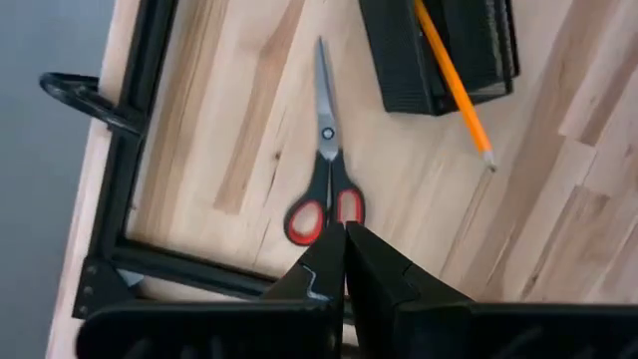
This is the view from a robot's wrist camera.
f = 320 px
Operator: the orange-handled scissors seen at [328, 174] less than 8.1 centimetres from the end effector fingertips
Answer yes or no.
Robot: No
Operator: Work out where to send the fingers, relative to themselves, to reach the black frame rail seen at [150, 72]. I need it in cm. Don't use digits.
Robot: Left by fourteen centimetres, then up by five centimetres, then forward by sixteen centimetres
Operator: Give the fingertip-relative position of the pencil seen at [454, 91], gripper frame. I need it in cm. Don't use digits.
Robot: Right by eight centimetres, then up by four centimetres, then forward by twelve centimetres
